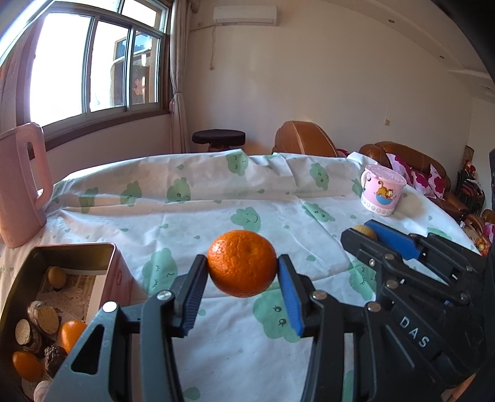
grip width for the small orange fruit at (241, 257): 0.041 meters
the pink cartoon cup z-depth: 0.294 meters
